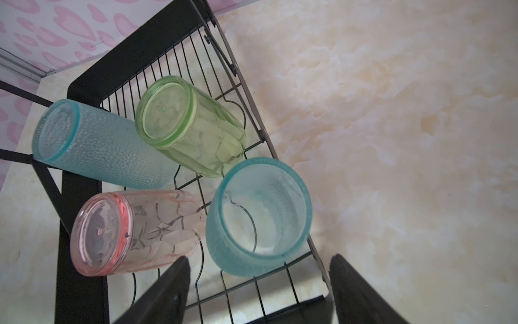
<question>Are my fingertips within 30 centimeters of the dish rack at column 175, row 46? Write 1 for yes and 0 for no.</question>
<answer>0</answer>
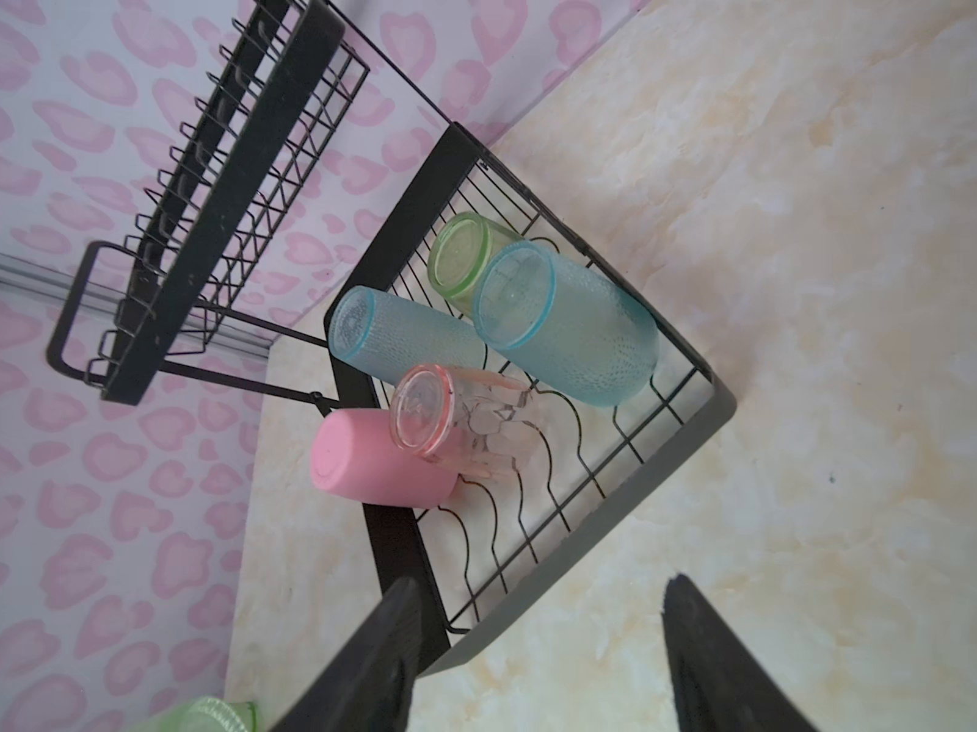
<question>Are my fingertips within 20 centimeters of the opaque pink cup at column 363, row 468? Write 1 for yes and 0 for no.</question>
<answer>0</answer>
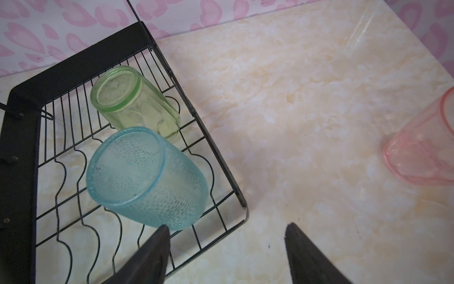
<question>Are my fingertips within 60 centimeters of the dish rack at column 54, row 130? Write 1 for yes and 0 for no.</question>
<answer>1</answer>
